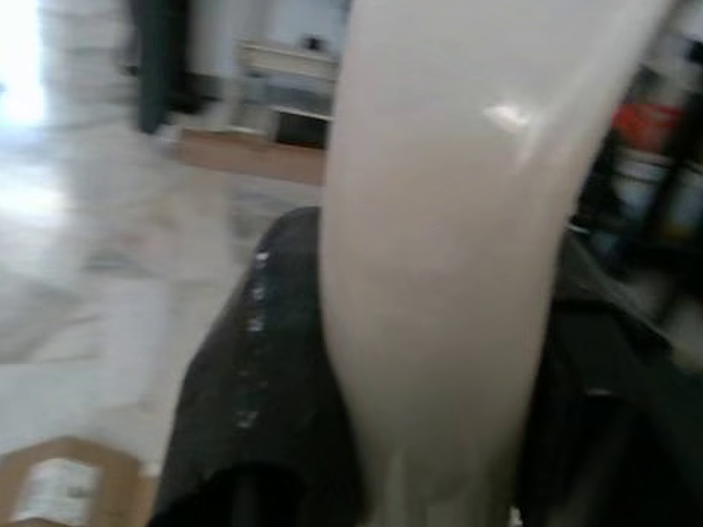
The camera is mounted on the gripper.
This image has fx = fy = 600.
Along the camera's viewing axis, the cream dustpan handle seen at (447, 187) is 3.3 in out.
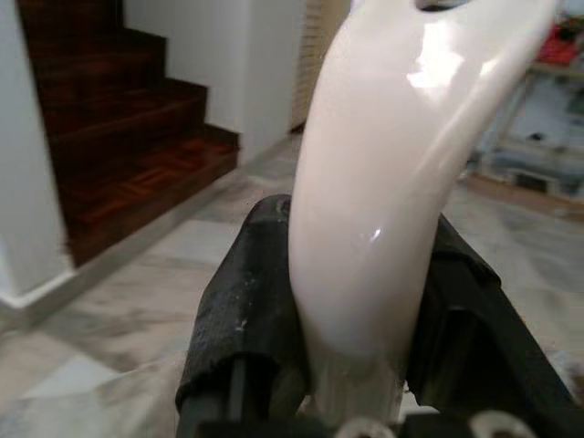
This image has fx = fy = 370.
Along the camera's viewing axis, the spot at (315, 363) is 2.8 in out.
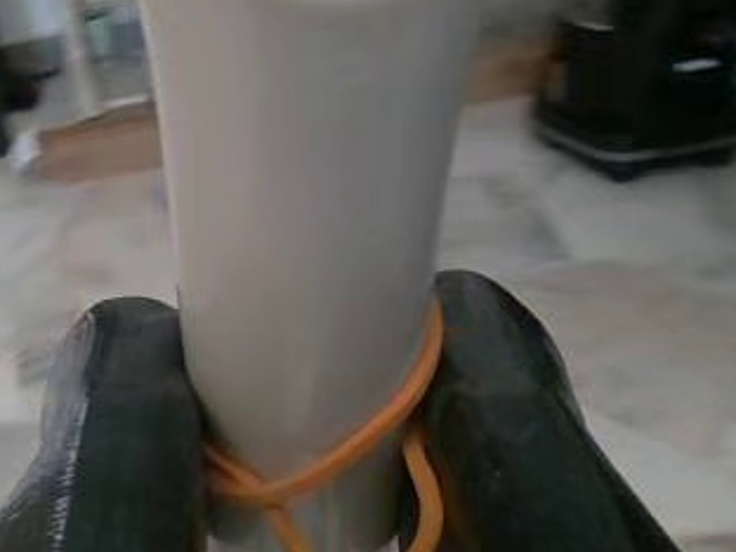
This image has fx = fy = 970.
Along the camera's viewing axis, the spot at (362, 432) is 3.0 in out.
